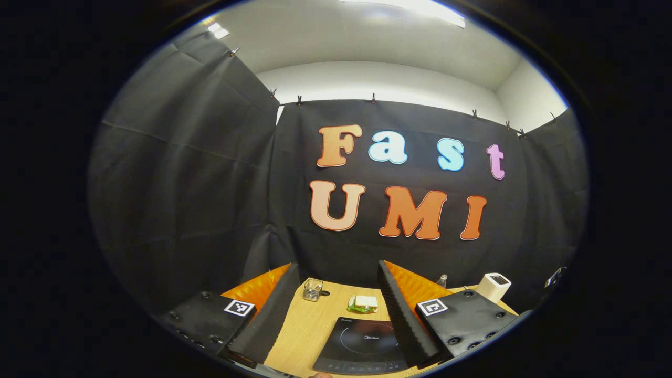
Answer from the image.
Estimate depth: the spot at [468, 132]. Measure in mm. 728 mm
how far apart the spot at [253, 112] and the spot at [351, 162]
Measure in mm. 646 mm
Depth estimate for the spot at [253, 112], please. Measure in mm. 757 mm
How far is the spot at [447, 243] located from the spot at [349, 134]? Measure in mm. 878 mm
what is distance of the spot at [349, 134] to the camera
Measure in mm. 910 mm
